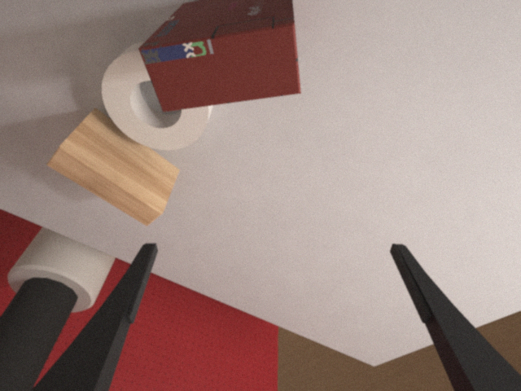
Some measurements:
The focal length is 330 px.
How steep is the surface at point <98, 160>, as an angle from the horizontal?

Around 90 deg.

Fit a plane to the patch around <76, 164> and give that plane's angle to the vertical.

Around 89 deg.

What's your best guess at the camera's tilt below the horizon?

Around 49 deg.

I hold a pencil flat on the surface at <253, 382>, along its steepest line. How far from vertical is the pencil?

Around 0 deg.

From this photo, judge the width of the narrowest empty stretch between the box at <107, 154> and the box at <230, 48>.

Around 8.2 centimetres.

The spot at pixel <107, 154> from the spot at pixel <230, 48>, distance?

Around 13.2 centimetres.

